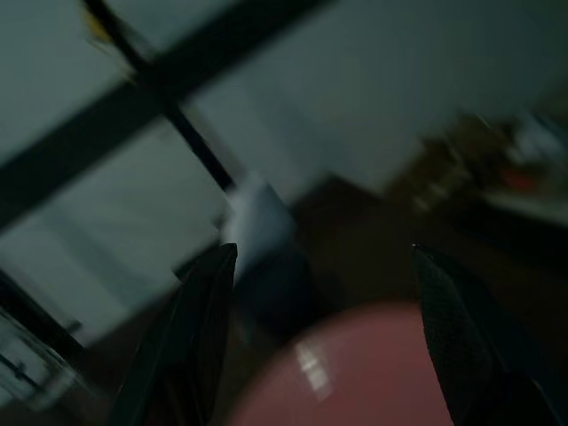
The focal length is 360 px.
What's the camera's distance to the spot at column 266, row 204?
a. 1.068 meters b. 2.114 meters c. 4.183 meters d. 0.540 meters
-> d
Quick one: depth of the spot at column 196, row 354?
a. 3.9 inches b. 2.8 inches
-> b
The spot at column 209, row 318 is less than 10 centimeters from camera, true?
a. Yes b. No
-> a
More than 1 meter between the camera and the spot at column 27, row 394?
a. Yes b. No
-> b
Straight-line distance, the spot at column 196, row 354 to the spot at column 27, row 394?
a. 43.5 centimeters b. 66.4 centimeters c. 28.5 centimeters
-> b
